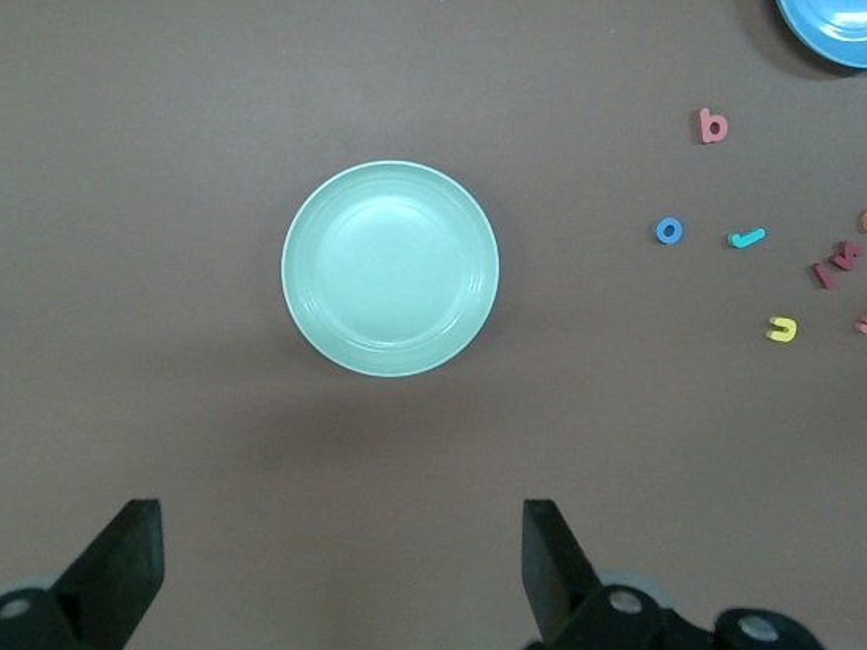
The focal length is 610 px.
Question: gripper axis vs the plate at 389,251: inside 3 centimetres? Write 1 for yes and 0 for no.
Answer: 0

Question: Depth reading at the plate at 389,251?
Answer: 57.4 centimetres

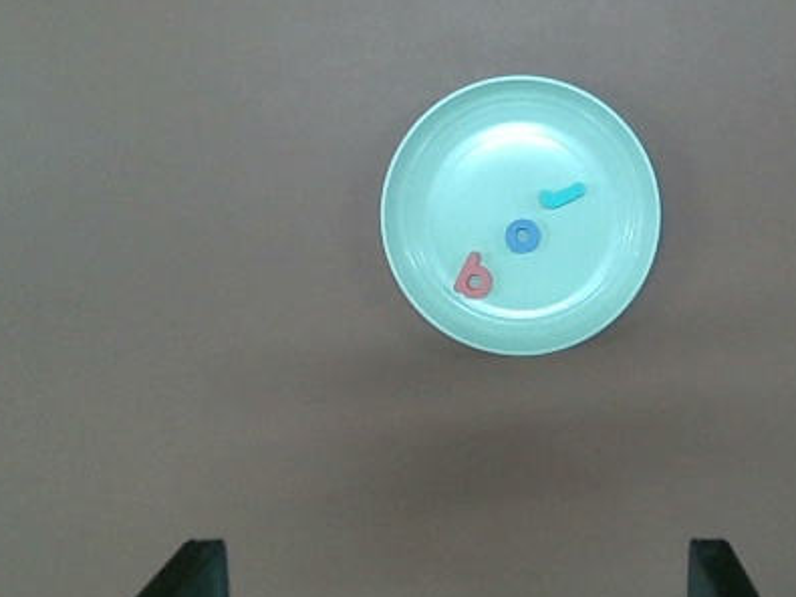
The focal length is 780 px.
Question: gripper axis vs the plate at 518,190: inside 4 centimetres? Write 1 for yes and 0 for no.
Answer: 0

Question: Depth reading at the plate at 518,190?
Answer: 57.0 centimetres

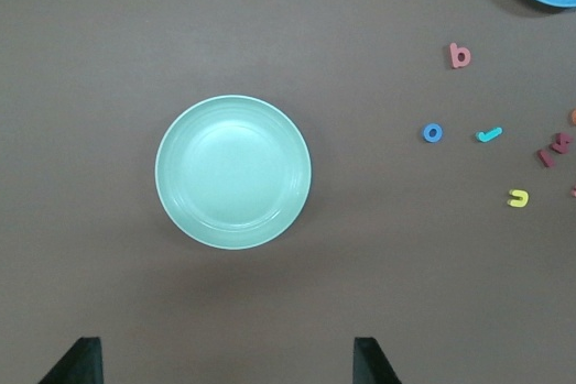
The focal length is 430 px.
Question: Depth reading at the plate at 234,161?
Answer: 56.0 centimetres

